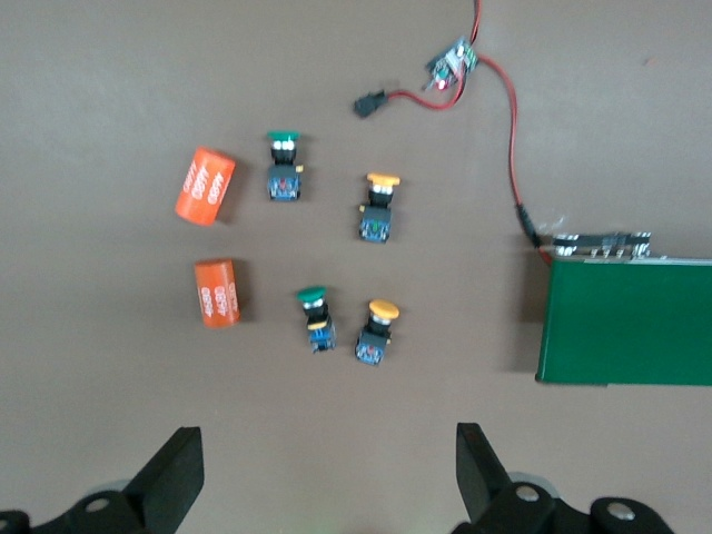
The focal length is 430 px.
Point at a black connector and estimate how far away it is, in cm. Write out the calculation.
Position in the image: (367, 105)
Edge pixels: (356, 112), (384, 93)
Size in pixels = √((384 − 356)² + (112 − 93)²) = 34 px
Real size ≈ 3.8 cm
Distance = focal length × real size ÷ size in pixels = 430 × 3.8 ÷ 34 = 48.1 cm
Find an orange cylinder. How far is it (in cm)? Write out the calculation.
Position in the image: (211, 169)
Edge pixels: (191, 222), (217, 152)
Size in pixels = √((217 − 191)² + (222 − 152)²) = 75 px
Real size ≈ 8.6 cm
Distance = focal length × real size ÷ size in pixels = 430 × 8.6 ÷ 75 = 49.3 cm
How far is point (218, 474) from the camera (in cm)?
63.3
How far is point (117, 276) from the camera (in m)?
0.562
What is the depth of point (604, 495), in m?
0.628
